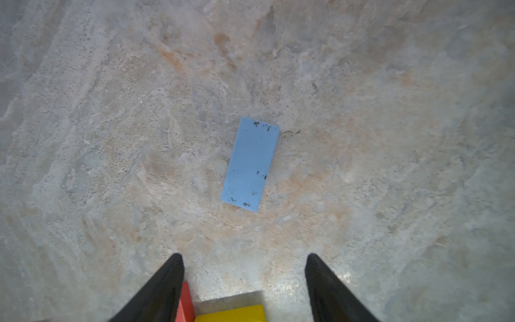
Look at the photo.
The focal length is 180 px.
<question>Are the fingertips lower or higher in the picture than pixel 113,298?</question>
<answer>higher</answer>
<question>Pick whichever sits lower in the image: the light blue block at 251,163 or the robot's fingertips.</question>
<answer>the robot's fingertips</answer>
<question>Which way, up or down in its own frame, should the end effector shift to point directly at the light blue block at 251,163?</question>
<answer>up</answer>
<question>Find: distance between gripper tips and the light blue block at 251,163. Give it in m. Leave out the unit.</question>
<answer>0.06</answer>
